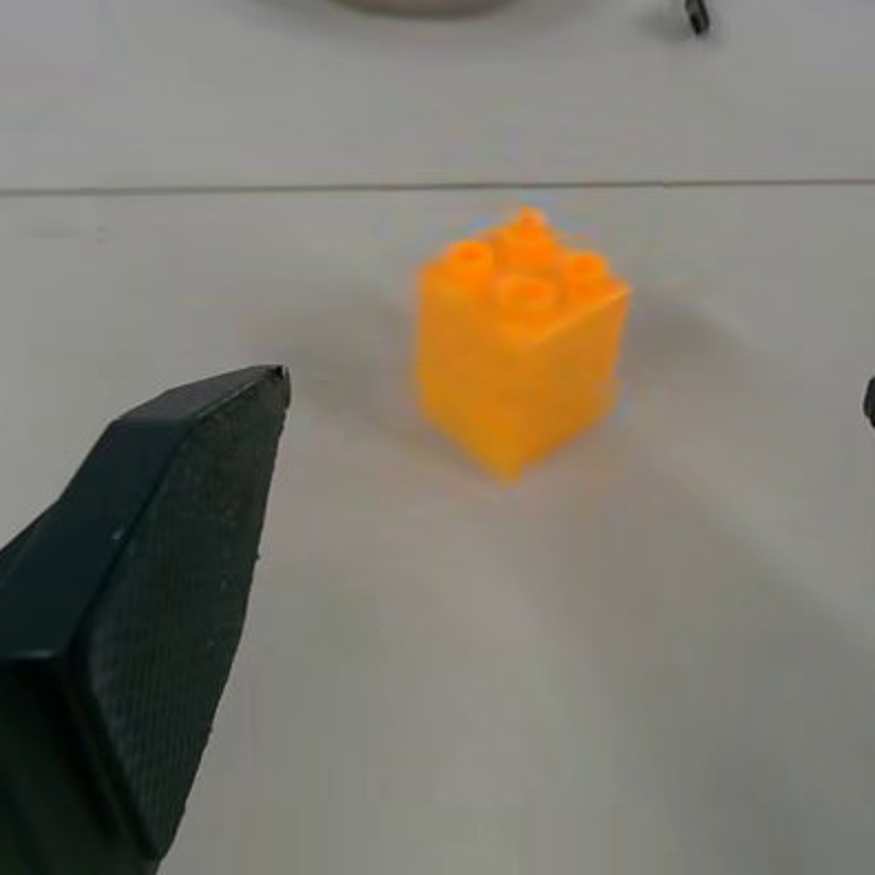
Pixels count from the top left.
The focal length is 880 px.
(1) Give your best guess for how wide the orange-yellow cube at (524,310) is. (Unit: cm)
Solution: 5.1 cm.
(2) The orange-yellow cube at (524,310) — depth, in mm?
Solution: 181 mm.
